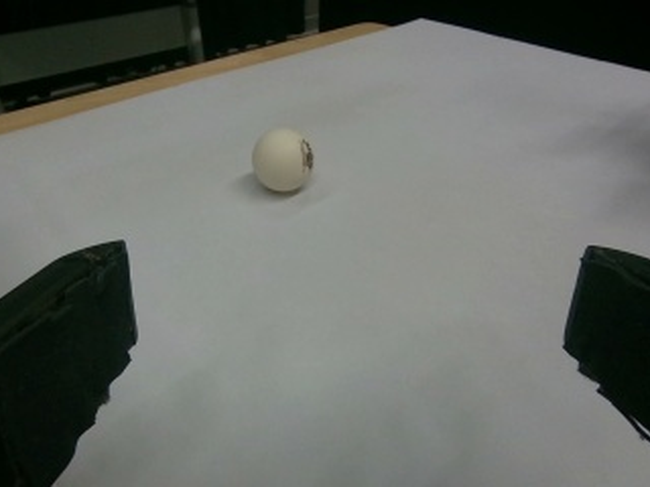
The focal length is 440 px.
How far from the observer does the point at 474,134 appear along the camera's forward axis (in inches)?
14.45

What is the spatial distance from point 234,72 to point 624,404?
466mm

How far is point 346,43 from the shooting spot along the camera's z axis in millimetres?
555

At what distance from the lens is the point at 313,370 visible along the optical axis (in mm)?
190

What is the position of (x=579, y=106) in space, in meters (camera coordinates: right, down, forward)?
(0.238, -0.128, 0.419)

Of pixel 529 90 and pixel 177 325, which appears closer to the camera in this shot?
pixel 177 325

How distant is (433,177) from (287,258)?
0.133 metres

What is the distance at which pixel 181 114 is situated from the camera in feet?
1.261

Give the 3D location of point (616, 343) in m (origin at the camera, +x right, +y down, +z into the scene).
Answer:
(0.049, 0.017, 0.075)

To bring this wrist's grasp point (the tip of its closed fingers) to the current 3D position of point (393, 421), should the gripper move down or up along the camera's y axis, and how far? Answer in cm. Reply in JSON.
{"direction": "down", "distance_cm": 6.2}

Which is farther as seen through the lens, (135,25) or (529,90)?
(135,25)

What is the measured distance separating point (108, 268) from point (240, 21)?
2054 mm

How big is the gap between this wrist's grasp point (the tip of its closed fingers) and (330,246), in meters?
0.140

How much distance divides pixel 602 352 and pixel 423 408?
0.368 feet

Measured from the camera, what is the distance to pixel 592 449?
0.169m

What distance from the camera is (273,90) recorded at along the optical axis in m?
0.430

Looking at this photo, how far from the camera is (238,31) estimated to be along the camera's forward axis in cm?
188.4

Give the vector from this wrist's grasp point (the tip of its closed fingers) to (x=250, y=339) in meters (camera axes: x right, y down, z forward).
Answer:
(-0.039, 0.037, 0.087)

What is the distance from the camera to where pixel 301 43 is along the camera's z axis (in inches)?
23.56

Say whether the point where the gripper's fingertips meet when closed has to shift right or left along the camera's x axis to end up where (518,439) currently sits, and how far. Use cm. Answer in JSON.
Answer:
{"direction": "right", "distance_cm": 6.9}

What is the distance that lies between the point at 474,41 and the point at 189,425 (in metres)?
0.576

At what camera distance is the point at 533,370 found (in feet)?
0.639

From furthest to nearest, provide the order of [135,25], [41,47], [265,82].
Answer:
1. [135,25]
2. [41,47]
3. [265,82]

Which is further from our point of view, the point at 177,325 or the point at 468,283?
the point at 468,283

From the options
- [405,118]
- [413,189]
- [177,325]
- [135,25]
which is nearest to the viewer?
[177,325]

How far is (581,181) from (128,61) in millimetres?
1657

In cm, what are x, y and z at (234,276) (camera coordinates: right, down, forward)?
(-4.8, 1.8, 23.2)
